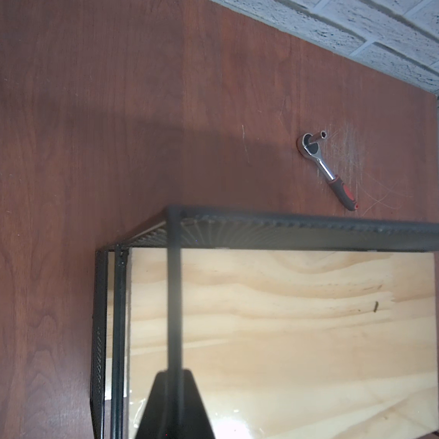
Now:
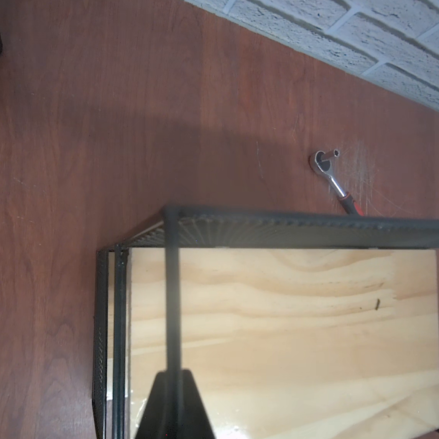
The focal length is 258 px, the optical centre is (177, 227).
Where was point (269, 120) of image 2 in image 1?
[255, 103]
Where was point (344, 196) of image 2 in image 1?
[333, 179]
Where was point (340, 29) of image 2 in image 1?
[326, 7]
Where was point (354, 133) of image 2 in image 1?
[343, 115]
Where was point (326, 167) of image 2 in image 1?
[314, 149]
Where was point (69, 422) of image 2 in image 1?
[55, 414]
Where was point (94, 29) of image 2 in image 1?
[69, 11]
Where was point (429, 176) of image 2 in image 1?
[420, 157]
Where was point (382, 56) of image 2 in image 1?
[369, 35]
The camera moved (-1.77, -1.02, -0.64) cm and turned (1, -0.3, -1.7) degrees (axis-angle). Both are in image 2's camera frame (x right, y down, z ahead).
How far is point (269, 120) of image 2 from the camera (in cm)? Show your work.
Same point in image 1: (255, 103)
Lens distortion: small, but non-square pixels can throw off triangulation
Depth by eye ≈ 40.3 cm
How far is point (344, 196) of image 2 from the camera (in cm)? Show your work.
Same point in image 1: (333, 179)
Lens distortion: small
Corrected for the turn = (333, 179) rotated by (-1, 0.3, 1.7) degrees = (336, 188)
Disparity in x = 336 - 344 = -8 px, too small to triangulate
Depth by eye ≈ 44.0 cm
